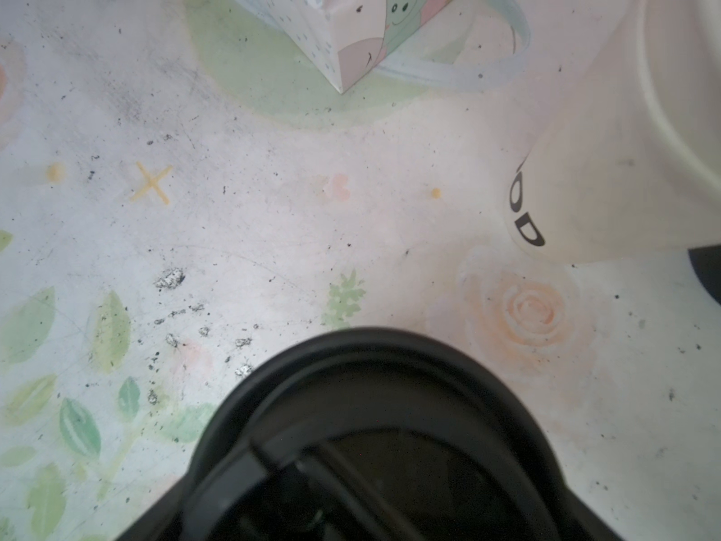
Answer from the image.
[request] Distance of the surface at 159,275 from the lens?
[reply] 184 mm.
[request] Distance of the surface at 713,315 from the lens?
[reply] 168 mm.
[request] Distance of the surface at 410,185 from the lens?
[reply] 186 mm.
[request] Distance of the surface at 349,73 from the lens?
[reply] 184 mm.
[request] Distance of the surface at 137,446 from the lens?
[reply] 170 mm.
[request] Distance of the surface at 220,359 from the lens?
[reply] 175 mm.
